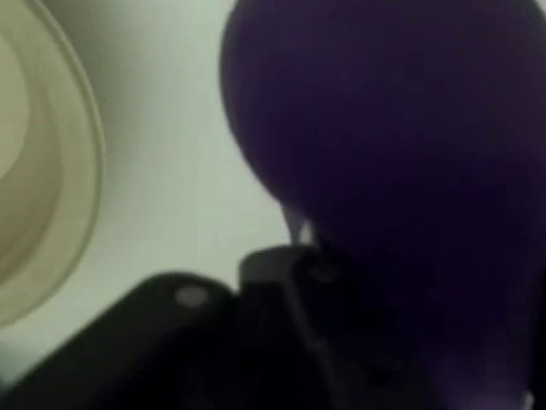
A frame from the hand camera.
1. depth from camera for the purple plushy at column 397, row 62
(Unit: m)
approximately 0.139 m
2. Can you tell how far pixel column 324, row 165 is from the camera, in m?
approximately 0.141 m
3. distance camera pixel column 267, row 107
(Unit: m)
approximately 0.147 m
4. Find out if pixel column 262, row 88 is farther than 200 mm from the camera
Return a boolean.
false
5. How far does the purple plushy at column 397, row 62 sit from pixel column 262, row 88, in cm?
approximately 2.2 cm
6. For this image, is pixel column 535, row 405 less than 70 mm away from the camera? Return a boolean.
false
